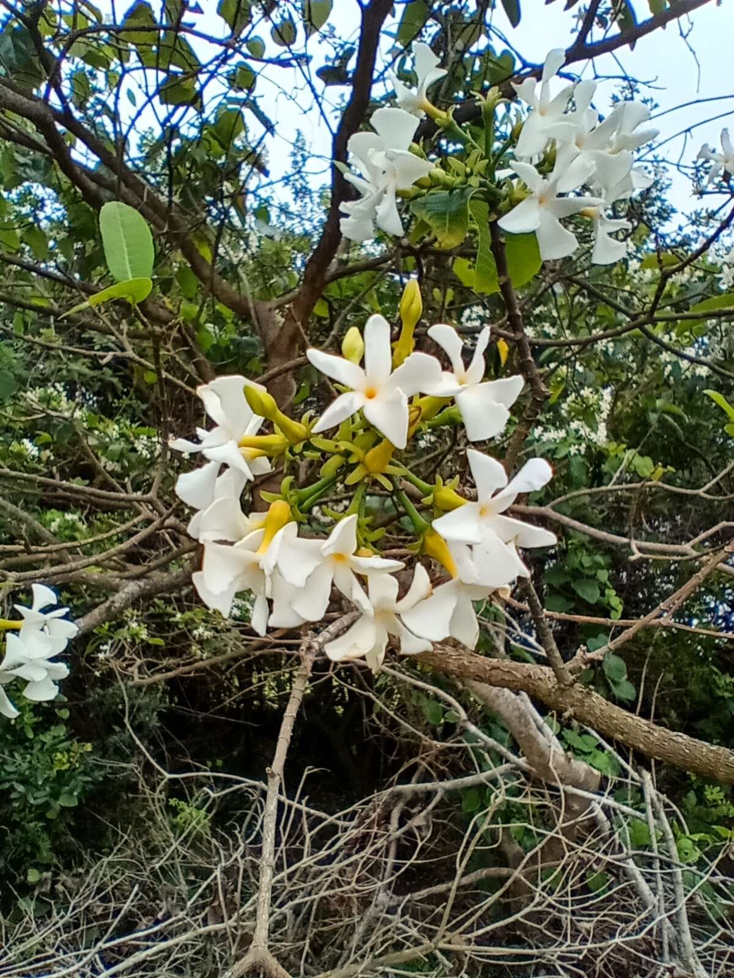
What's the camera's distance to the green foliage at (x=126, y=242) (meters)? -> Approximately 0.569 m
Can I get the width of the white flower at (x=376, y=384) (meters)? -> Approximately 0.065 m
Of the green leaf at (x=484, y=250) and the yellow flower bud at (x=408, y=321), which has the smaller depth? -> The yellow flower bud
